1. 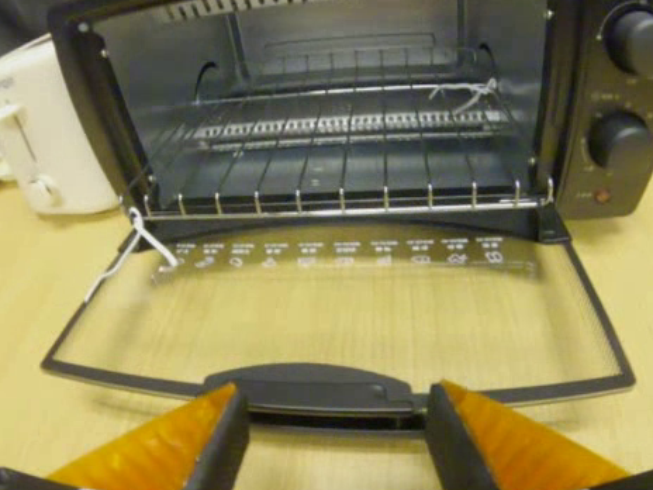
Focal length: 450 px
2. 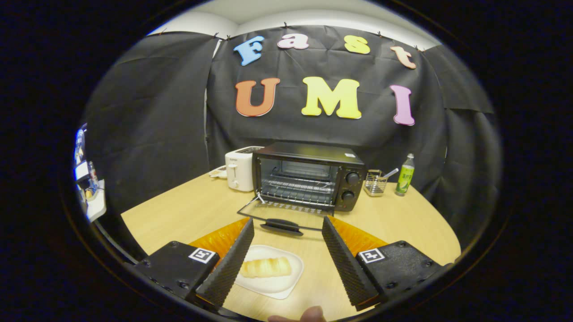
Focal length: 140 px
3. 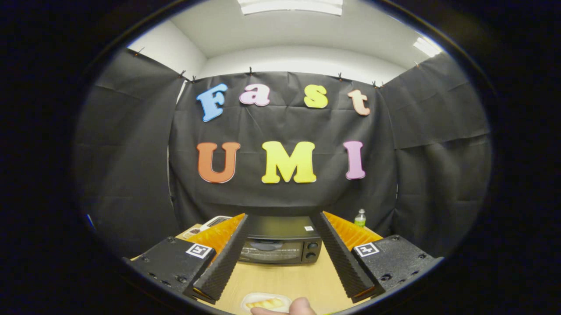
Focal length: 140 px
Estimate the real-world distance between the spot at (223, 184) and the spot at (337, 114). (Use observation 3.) Roughly 103.0 cm.
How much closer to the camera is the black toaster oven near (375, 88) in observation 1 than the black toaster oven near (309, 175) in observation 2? 24.5 cm.
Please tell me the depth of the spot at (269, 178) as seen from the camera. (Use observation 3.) Roughly 91.1 cm.
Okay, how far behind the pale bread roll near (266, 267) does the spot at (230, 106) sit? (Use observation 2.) Roughly 65.3 cm.
